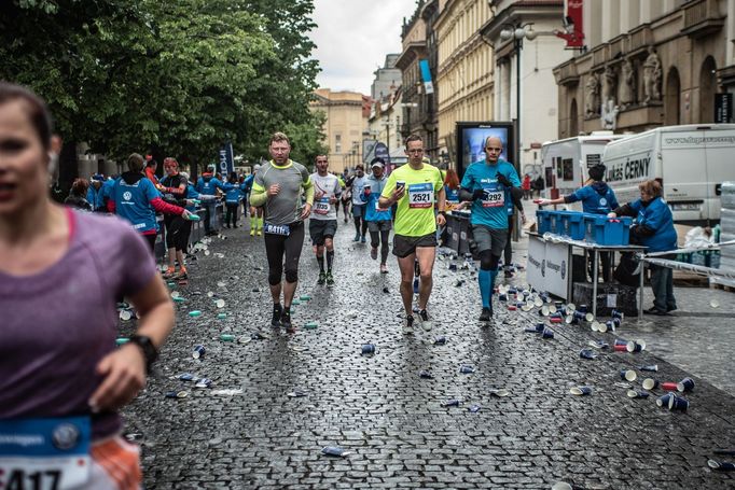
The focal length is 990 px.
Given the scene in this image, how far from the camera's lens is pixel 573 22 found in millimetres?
45188

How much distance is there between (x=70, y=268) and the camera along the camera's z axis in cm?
231

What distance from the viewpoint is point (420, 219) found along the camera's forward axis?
1059 cm

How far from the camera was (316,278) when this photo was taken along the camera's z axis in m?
16.0

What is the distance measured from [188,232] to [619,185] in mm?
9996

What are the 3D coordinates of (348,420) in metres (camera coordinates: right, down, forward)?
(-0.12, 1.13, 6.42)

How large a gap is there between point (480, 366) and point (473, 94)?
72981 millimetres

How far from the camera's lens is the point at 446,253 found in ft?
70.8

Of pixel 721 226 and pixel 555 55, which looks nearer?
pixel 721 226

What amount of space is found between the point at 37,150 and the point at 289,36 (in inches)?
1872

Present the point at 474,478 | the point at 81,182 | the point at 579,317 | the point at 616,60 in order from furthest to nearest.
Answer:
the point at 616,60, the point at 81,182, the point at 579,317, the point at 474,478

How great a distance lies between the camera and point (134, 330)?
412 inches

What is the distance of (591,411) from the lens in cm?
673

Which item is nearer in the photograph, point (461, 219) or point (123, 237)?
point (123, 237)

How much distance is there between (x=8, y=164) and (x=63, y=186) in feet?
76.1

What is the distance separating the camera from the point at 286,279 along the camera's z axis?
10.5m

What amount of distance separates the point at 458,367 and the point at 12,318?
6.30 m

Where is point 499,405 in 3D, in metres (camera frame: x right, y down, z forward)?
(0.92, 1.11, 6.90)

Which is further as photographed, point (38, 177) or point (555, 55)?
point (555, 55)

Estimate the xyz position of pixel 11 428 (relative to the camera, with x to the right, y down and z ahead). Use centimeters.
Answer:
(-83, 43, 231)

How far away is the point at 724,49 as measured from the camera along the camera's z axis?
27781 mm

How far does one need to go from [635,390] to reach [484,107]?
6963cm

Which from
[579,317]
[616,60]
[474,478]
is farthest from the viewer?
[616,60]
